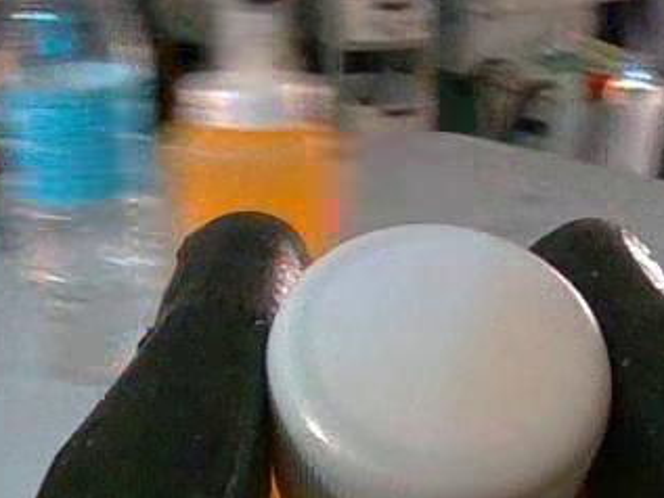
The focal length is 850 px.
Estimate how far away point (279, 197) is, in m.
0.27
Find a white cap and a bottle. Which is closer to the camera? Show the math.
White cap: at (438, 363), depth ≈ 6.5 cm
Bottle: at (61, 53), depth ≈ 35.0 cm
Compare the depths: 6.5 < 35.0
Closer: white cap
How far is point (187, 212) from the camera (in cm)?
28.1
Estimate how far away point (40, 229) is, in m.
0.38
